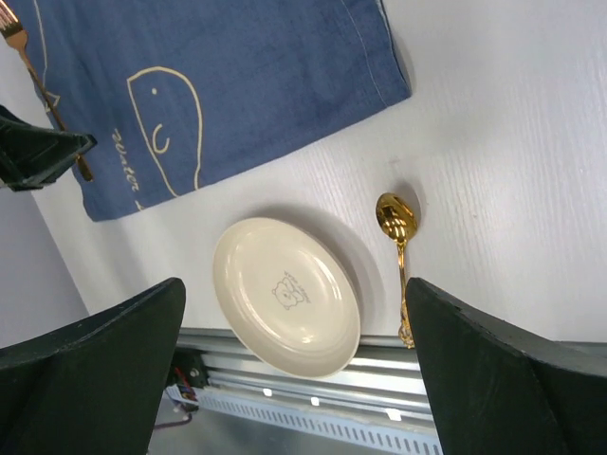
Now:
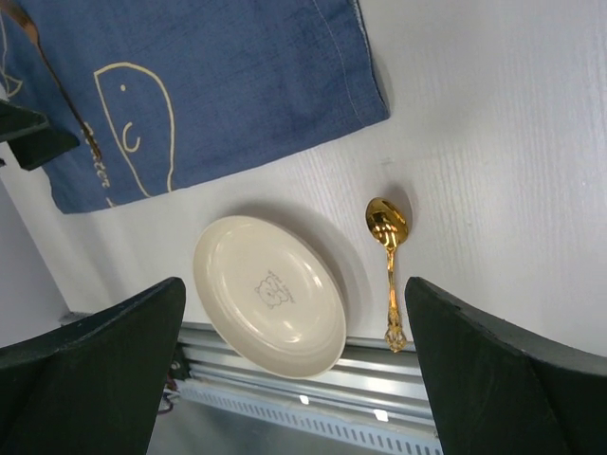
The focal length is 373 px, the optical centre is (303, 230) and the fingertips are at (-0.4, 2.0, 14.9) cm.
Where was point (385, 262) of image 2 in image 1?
[396, 258]
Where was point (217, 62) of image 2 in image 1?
[244, 58]
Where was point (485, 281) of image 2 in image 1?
[492, 272]
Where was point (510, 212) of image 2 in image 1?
[513, 202]
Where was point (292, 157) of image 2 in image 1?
[308, 155]
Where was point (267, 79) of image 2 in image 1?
[292, 69]
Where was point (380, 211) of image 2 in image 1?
[389, 205]
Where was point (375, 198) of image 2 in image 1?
[384, 194]
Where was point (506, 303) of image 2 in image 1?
[514, 295]
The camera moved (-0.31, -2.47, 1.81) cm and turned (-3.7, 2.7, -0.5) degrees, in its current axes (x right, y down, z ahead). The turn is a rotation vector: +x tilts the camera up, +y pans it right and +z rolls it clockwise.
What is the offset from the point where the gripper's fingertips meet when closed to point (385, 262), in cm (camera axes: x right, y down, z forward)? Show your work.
Same point in image 1: (396, 258)
Lens distortion: small
Corrected for the turn = (396, 258) rotated by (3.7, -2.7, 0.5) degrees = (377, 234)
Disparity in y = 234 - 262 = -28 px
Pixels from centre = 234 - 230 = 4 px
Depth = (focal length · move down - pixels from centre · move ahead) / disparity = (373 · (-2.47) - 4 · 1.81) / (-28) = (-921.31 - 7.24) / (-28) = -928.55 / (-28) = 33.2 cm
Right of the camera = (x - centre x) · depth / focal length = (385 - 303) · 33.2 / 373 = 7.3 cm
Down from the camera = (y - centre y) · depth / focal length = (262 - 230) · 33.2 / 373 = 2.8 cm
From the fingertips = (right, down, depth) - fingertips = (7.3, 2.8, 33.2) - (-0.4, 2.0, 14.9) = (7.7, 0.8, 18.3) cm
Would the fingertips close on that exact spot? no
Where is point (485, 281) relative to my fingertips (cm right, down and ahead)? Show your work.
Same point in image 1: (492, 272)
Lens distortion: small
Corrected for the turn = (492, 272) rotated by (3.7, -2.7, 0.5) degrees = (469, 249)
Disparity in y = 249 - 281 = -32 px
Pixels from centre = 249 - 230 = 19 px
Depth = (focal length · move down - pixels from centre · move ahead) / disparity = (373 · (-2.47) - 19 · 1.81) / (-32) = (-921.31 - 34.39) / (-32) = -955.7 / (-32) = 29.9 cm
Right of the camera ≈ 14.7 cm
Down from the camera ≈ 4.1 cm
From the fingertips = (right, down, depth) - fingertips = (14.7, 4.1, 29.9) - (-0.4, 2.0, 14.9) = (15.1, 2.1, 15.0) cm
Would the fingertips close on that exact spot? no
